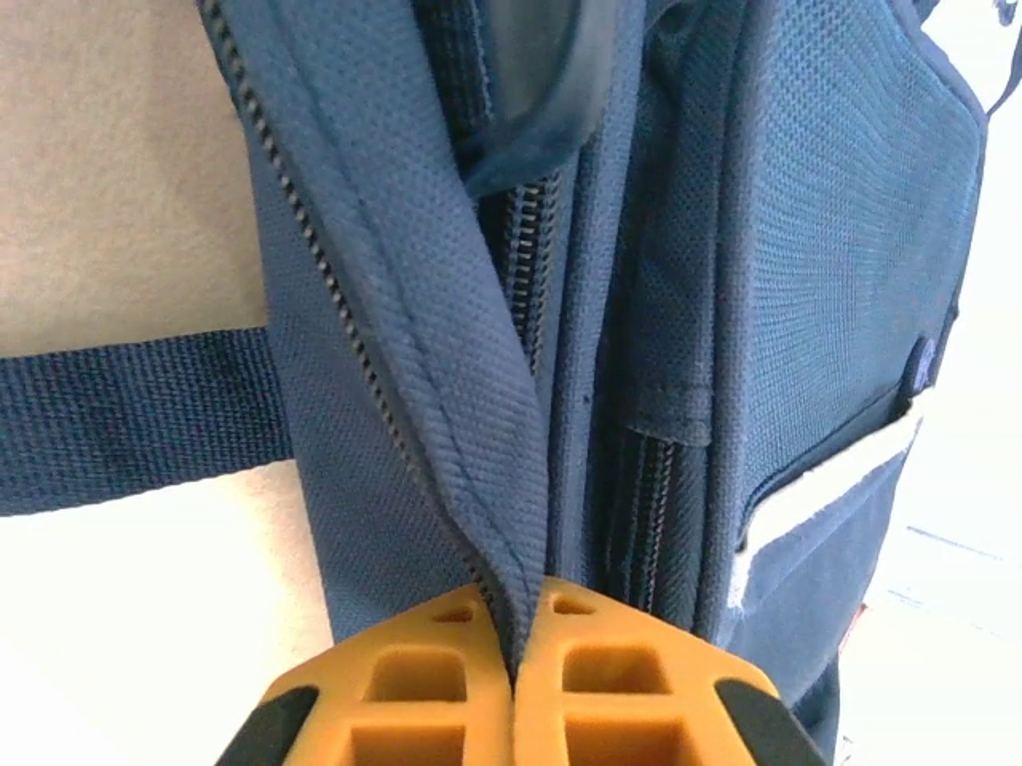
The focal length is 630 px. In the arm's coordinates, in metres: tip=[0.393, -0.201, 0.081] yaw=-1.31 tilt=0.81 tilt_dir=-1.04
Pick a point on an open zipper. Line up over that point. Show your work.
Open zipper: pixel (527, 272)
Where the gripper would land: (437, 562)
Offset right in the picture: about -0.001 m
Offset up in the picture: about 0.050 m
Picture right, in the arm's axes = (cos(yaw), sin(yaw)) = (cos(-1.31), sin(-1.31)) = (0.258, -0.966)
Picture up, in the arm's axes = (-sin(yaw), cos(yaw)) = (0.966, 0.258)
Move = offset right * picture right + offset up * picture up = -0.001 * (0.258, -0.966) + 0.050 * (0.966, 0.258) = (0.048, 0.014) m
New position = tip + move = (0.393, -0.201) + (0.048, 0.014) = (0.441, -0.187) m
Length of the move = sqrt(0.048^2 + 0.014^2) = 0.050 m
Lined up to begin with (within 0.02 m)? 0.050 >= 0.02, so no
